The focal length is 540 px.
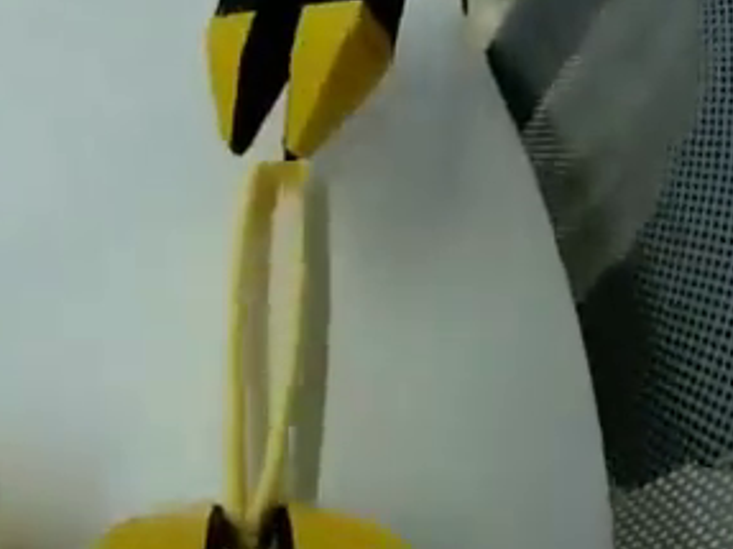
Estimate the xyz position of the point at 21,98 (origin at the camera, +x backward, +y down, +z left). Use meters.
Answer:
(-0.267, -0.110, 0.204)

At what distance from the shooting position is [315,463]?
0.136 meters

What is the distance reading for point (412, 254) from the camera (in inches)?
7.22

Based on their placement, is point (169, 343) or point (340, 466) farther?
point (169, 343)

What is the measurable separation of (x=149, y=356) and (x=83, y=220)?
7.7 centimetres

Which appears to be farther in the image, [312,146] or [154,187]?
[154,187]

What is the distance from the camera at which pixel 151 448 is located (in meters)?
0.136

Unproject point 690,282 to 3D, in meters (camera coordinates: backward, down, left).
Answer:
(-0.168, 0.003, -0.117)

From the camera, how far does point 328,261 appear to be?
0.594ft

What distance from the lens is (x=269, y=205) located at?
19.6 cm

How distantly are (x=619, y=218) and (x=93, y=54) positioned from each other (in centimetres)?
31.5

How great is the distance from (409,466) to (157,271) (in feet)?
0.351

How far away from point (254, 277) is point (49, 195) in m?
0.110

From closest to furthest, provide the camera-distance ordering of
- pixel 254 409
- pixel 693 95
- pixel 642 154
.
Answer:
pixel 254 409, pixel 693 95, pixel 642 154

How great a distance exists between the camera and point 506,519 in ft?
0.414

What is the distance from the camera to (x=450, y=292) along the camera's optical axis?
0.568 feet

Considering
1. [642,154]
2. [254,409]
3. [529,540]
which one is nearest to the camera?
[529,540]

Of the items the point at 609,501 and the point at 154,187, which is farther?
the point at 154,187

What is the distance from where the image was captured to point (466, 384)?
152 millimetres

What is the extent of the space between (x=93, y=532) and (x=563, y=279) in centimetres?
16.4

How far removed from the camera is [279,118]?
0.775ft

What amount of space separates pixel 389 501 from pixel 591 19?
23.5cm

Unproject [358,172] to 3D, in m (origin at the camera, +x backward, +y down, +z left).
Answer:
(-0.211, -0.040, 0.002)
